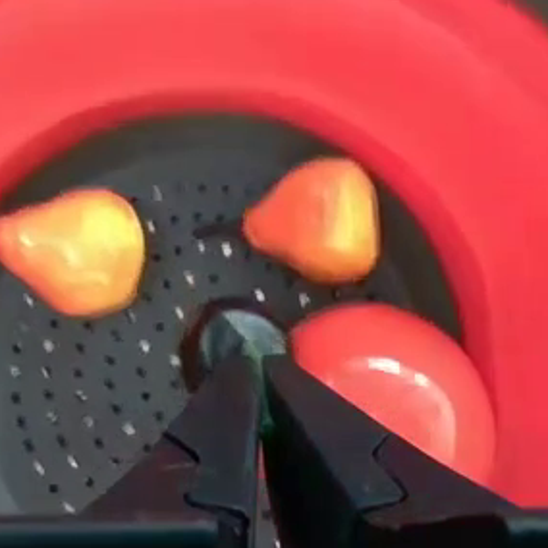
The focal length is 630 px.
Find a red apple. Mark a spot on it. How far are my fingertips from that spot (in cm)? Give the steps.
Where the fingertips would meet: at (271, 390), depth ≈ 10.9 cm
Red apple: at (392, 373), depth ≈ 13.2 cm
Forward = object depth − fingertip depth = 13.2 − 10.9 = 2.3 cm
Right of the fingertips ≈ 2.8 cm
Down from the fingertips ≈ 0.0 cm
Straight-line distance = √(forward² + right² + down²) = √(2.3² + 2.8² + 0.0²) = 3.6 cm
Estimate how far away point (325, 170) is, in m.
0.151
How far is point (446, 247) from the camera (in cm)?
15.5
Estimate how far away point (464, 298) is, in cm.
15.4
